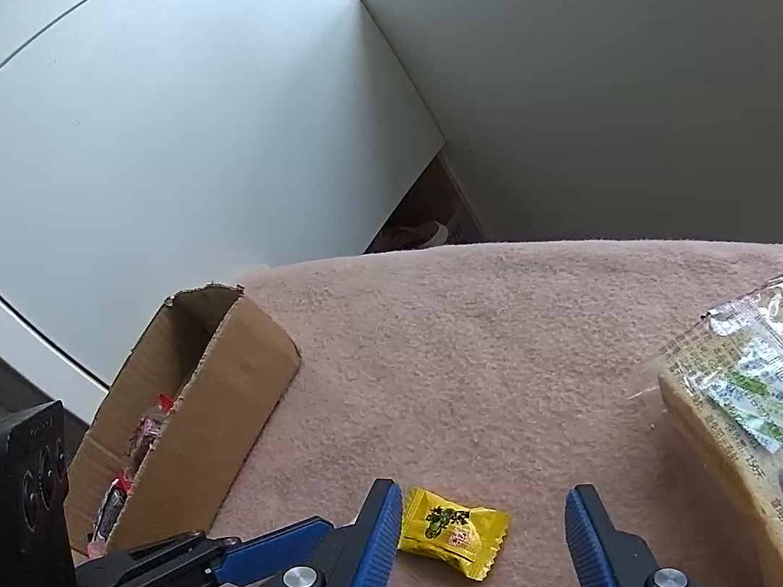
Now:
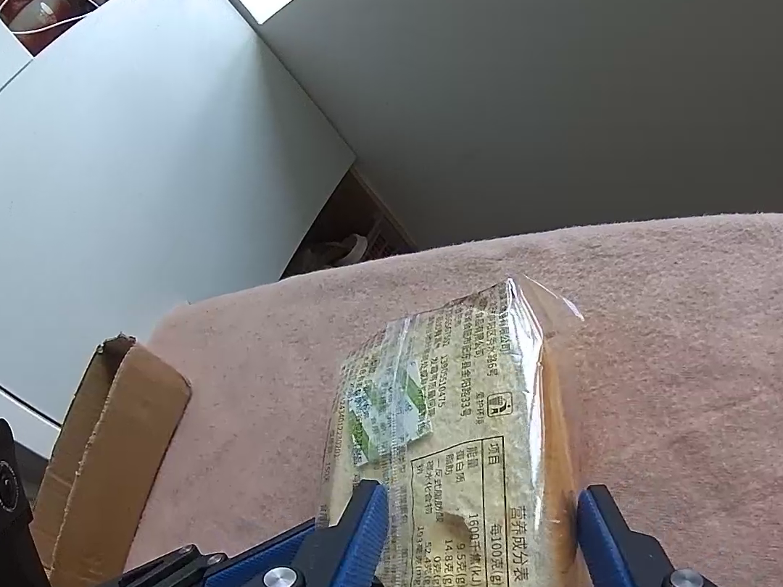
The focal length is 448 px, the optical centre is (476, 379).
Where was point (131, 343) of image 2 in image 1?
[237, 293]
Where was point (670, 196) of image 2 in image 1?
[757, 224]
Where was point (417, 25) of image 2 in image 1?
[536, 16]
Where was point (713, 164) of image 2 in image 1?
out of view
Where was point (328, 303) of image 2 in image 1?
[516, 279]
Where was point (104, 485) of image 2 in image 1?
[183, 467]
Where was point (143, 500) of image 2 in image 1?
[226, 488]
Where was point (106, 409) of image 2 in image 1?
[199, 372]
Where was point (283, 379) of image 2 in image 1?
[464, 358]
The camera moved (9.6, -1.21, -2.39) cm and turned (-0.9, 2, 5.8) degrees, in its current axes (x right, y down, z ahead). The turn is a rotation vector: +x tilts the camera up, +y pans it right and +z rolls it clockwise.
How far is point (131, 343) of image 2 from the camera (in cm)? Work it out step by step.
Match in image 1: (237, 293)
Lens distortion: too large to triangulate
Estimated depth ≈ 25.8 cm
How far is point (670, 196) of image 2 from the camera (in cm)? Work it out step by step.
Match in image 1: (757, 224)
Lens distortion: too large to triangulate
Estimated depth ≈ 61.4 cm
